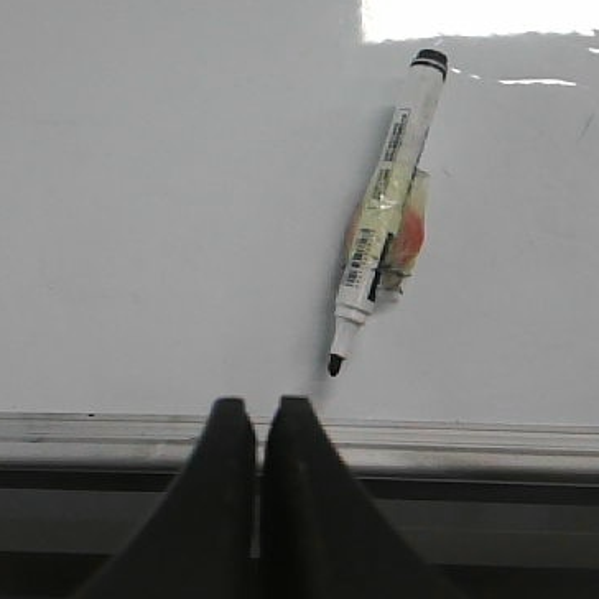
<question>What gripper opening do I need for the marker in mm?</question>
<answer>~17 millimetres</answer>
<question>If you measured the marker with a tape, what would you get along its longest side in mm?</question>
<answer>~136 millimetres</answer>
